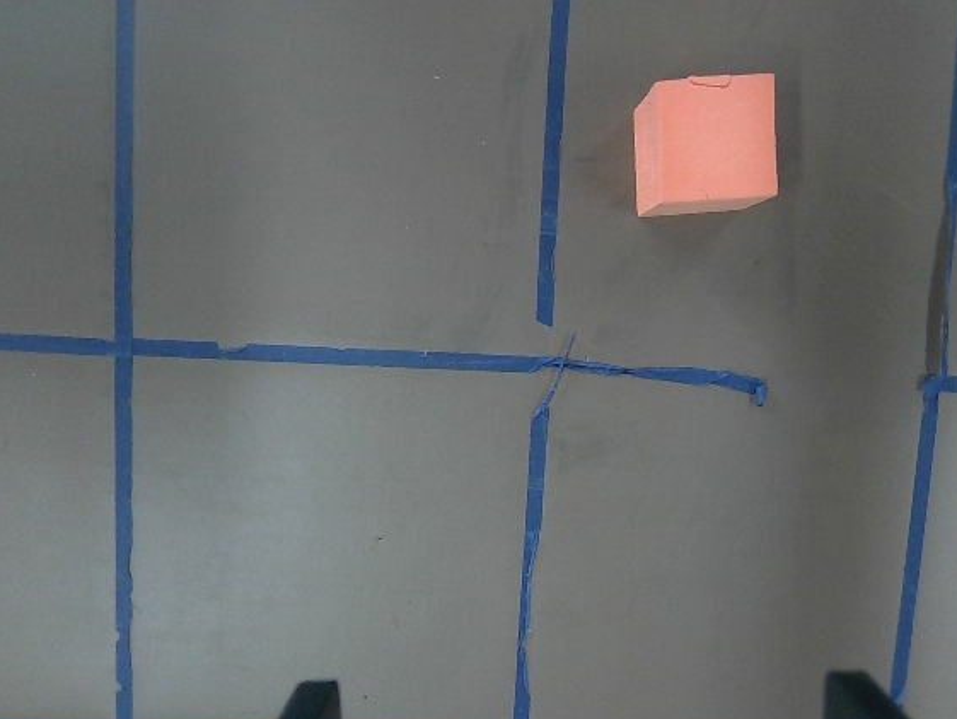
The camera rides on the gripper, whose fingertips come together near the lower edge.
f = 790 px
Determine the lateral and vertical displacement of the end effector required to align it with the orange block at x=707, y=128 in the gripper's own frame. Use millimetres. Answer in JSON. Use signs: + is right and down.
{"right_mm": 80, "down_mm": -173}
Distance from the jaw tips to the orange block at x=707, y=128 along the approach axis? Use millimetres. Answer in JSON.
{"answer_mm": 258}
